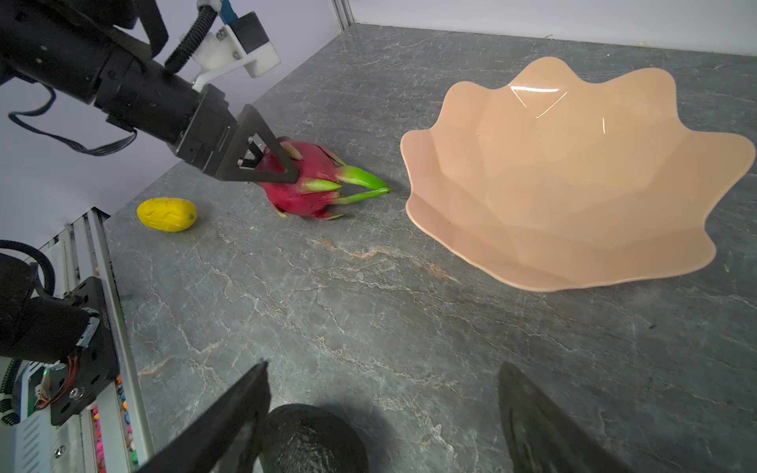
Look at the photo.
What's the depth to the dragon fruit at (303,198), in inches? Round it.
~12 inches.

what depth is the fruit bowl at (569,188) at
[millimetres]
~269 millimetres.

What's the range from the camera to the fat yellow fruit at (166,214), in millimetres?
~392 millimetres.

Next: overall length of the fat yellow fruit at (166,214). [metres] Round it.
~0.09 metres.

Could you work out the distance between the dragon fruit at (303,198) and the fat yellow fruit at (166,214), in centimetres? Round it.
~25 centimetres.

